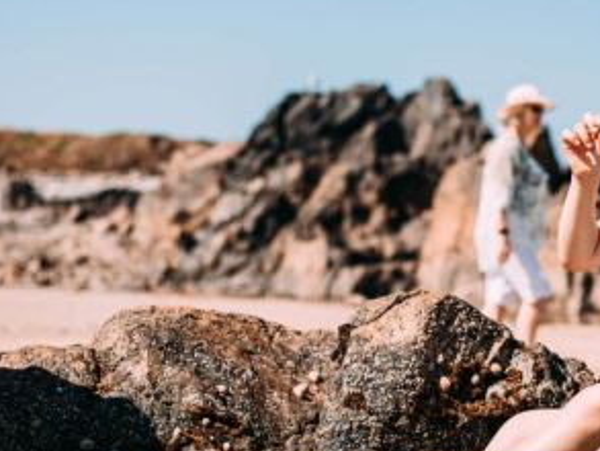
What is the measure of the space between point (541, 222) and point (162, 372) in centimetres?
538

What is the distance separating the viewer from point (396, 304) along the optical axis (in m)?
4.71

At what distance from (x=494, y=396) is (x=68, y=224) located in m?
23.2

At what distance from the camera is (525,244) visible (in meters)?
9.41

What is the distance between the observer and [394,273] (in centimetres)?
1876

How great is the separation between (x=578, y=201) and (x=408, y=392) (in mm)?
843

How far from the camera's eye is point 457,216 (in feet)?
60.3

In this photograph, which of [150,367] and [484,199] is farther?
[484,199]

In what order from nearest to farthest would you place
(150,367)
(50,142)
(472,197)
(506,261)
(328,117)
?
(150,367) < (506,261) < (472,197) < (328,117) < (50,142)

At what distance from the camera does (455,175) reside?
18824 mm

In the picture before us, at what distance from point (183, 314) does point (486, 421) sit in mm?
1116

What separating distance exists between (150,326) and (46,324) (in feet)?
31.6

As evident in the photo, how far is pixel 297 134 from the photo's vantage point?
73.2 feet

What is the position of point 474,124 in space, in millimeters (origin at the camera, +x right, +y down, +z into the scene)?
(2644, -1540, 20743)

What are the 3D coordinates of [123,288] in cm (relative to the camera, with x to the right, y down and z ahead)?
(-266, 94, 2085)

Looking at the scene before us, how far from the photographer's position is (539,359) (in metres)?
4.65

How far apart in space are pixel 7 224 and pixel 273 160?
8189 millimetres

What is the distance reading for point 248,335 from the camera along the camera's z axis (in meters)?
4.94

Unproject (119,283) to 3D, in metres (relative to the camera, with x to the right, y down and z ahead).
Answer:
(-2.75, 0.89, 21.09)

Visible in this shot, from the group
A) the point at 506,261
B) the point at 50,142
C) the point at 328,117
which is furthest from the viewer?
the point at 50,142

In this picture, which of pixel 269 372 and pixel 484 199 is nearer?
pixel 269 372

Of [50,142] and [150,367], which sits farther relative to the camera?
[50,142]

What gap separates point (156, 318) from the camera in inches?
188
